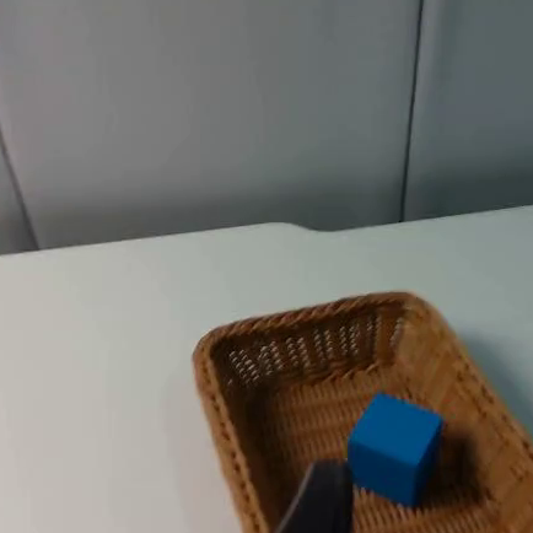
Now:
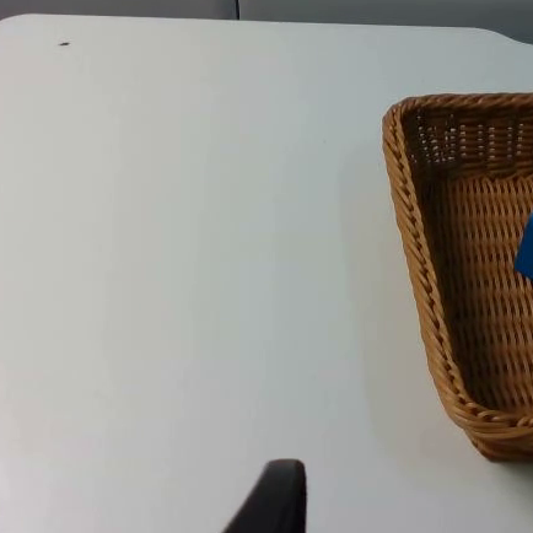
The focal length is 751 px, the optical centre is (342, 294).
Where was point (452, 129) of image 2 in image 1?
[263, 347]
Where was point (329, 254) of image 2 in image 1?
[161, 506]
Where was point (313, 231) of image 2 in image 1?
[141, 482]
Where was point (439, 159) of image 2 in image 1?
[257, 375]
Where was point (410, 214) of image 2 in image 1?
[234, 461]
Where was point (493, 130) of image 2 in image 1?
[302, 341]
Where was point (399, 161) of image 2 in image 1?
[215, 402]
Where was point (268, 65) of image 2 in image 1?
[71, 298]
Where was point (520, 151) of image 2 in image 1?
[331, 354]
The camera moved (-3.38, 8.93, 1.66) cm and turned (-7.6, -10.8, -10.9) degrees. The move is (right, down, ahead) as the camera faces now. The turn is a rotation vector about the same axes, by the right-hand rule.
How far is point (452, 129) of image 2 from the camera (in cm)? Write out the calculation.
Match in image 1: (263, 347)
Lens distortion: small
With the camera's turn undone = (263, 347) rotated by (7.6, 10.8, 10.9) degrees = (405, 245)
Disparity in y = 245 - 129 = 116 px
Pixels from centre = 245 - 294 = -49 px
Depth = (focal length * move down - pixels from centre * move ahead) / disparity = (751 * 8.93 - (-49) * 1.66) / 116 = (6706.43 - (-81.34)) / 116 = 6787.77 / 116 = 58.5 cm
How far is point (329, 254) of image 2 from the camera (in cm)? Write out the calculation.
Match in image 1: (161, 506)
Lens distortion: small
With the camera's turn undone = (161, 506) rotated by (7.6, 10.8, 10.9) degrees = (283, 375)
Disparity in y = 375 - 254 = 121 px
Pixels from centre = 375 - 294 = 81 px
Depth = (focal length * move down - pixels from centre * move ahead) / disparity = (751 * 8.93 - 81 * 1.66) / 121 = (6706.43 - 134.46) / 121 = 6571.97 / 121 = 54.3 cm
